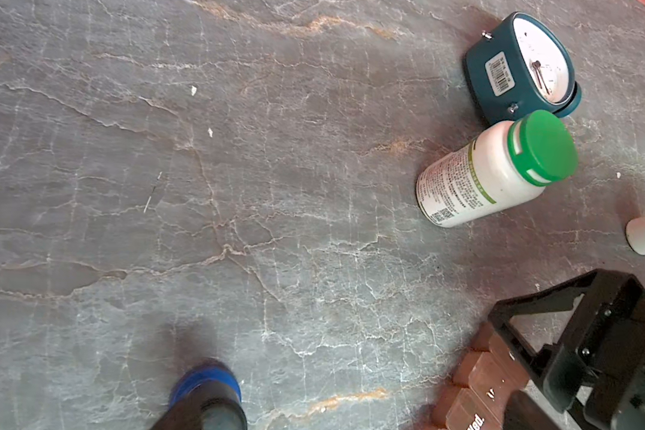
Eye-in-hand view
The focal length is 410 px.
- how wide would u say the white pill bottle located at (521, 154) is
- Around 0.05 metres.
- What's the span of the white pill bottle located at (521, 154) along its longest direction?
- Around 0.11 metres.
